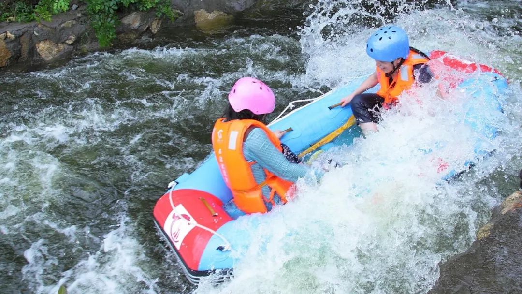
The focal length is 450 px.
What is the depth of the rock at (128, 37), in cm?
760.9
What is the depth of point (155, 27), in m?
7.789
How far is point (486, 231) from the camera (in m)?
3.326
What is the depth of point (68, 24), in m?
7.223
